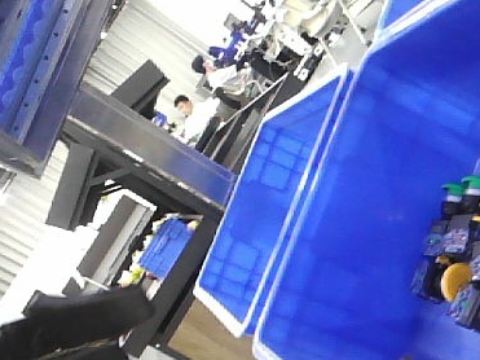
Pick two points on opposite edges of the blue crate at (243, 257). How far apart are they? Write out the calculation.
Real size ≈ 32.9 cm
Opposite edges: (220, 319), (309, 90)
Apparent size = √((309 − 220)² + (319 − 90)²) = 246 px
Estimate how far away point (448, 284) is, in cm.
58.7
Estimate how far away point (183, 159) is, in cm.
112.6
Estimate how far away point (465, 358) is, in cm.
57.0
